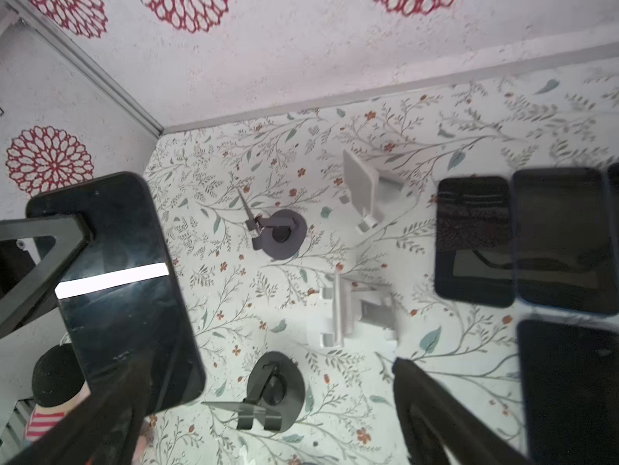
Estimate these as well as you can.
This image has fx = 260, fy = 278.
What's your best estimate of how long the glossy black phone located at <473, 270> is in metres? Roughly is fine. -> About 0.14 meters.
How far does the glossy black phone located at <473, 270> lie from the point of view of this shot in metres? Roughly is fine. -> About 0.29 meters.
